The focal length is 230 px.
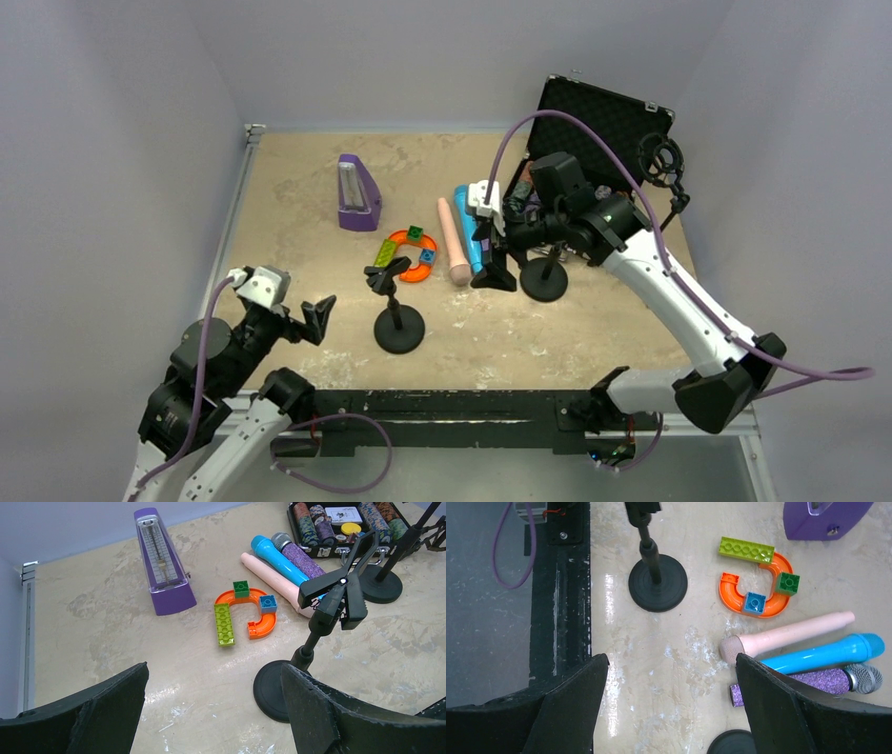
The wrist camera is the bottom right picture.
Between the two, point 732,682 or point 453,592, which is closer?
point 732,682

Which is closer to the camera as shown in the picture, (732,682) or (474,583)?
(732,682)

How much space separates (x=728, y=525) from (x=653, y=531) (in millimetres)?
147

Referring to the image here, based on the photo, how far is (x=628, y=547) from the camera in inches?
17.44

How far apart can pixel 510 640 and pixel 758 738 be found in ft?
1.514

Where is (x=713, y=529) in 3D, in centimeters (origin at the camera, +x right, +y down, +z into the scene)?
(7.8, -19.8, 44.1)

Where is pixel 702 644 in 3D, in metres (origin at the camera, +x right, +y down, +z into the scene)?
(0.052, 0.025, 0.413)

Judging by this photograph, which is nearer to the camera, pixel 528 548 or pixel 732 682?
pixel 732 682

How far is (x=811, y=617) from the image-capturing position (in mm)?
412

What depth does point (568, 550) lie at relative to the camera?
1.452 feet

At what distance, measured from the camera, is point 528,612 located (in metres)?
0.424

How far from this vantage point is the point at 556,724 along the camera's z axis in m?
0.086

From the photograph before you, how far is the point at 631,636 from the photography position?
16.52 inches

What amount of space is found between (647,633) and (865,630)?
392 mm

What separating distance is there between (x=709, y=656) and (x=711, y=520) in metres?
0.266

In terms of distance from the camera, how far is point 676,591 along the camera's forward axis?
0.416 m

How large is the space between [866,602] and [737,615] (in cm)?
23.8

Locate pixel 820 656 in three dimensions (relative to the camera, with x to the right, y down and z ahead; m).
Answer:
(0.241, 0.041, 0.370)

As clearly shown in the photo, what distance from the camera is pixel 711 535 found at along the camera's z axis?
0.440m

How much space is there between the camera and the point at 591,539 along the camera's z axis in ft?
1.472

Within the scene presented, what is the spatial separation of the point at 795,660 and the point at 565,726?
1.229ft
